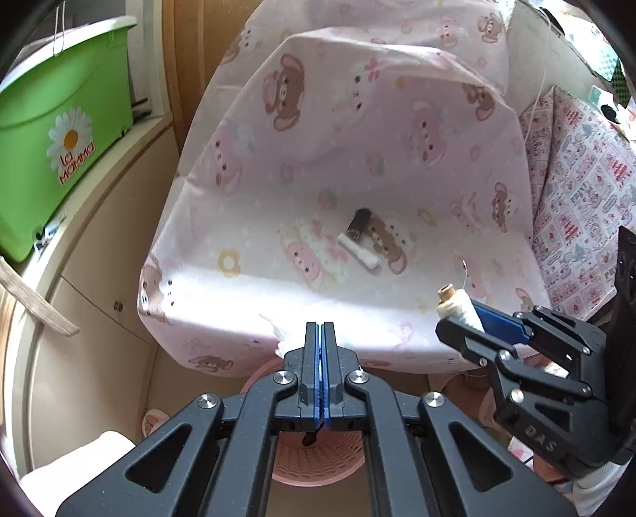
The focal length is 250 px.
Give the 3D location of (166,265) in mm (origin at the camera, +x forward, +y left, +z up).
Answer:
(218, 154, 1)

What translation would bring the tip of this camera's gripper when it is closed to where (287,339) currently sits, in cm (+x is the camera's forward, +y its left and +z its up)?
(7.4, 2.5, -2.9)

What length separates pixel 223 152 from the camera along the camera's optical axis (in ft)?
0.80

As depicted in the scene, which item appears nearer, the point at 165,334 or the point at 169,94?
the point at 165,334

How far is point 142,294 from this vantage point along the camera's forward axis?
0.20 m

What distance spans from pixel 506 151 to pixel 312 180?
12.22 inches

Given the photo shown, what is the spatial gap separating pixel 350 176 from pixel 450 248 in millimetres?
166

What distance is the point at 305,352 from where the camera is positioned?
0.317 feet

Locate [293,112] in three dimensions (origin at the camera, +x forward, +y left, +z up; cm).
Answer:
(25.3, 2.8, 18.5)

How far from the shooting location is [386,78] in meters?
0.21

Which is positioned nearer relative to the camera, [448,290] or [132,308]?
[448,290]

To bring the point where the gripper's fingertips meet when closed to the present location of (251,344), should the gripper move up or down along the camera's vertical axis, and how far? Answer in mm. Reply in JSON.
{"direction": "down", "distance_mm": 37}

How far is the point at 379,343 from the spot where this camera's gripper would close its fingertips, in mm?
107

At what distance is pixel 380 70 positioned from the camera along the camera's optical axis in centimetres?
18.2

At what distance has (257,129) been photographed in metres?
0.25

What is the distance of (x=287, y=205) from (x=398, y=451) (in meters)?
0.28

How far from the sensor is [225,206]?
26.7cm

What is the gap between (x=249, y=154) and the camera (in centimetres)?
26.4

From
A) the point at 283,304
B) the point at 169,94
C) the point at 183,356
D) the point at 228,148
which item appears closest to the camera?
the point at 283,304

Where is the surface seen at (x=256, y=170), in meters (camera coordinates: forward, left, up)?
(0.277, 0.073, 0.117)

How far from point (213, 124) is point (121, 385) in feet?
1.79

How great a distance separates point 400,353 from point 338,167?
0.23m

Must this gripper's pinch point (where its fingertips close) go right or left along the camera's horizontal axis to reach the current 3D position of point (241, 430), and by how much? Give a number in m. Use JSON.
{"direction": "left", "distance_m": 0.020}

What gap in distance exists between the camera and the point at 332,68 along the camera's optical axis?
203mm

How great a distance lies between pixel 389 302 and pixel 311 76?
26.9cm

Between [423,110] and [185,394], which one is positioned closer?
[423,110]

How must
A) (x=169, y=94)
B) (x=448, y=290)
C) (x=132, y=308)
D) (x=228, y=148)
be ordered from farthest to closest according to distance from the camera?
1. (x=169, y=94)
2. (x=132, y=308)
3. (x=228, y=148)
4. (x=448, y=290)
